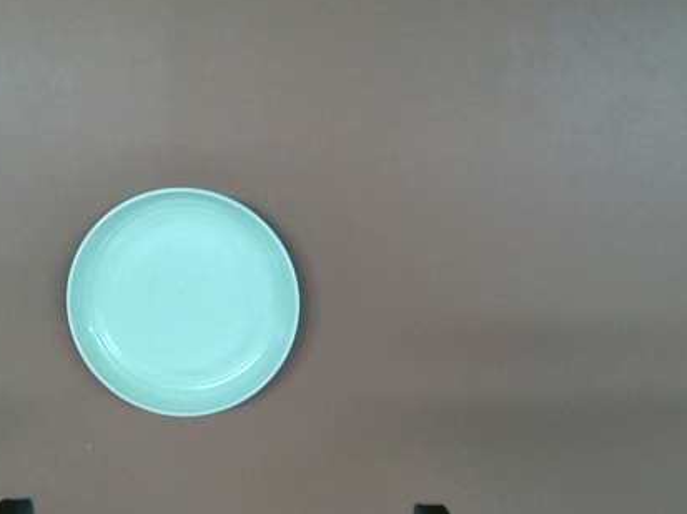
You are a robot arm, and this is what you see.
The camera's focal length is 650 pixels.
Edge to edge, how wide is the green plate (inches)?
Answer:
7.8
Say the depth of the green plate. Measure in inches.
Answer:
22.4
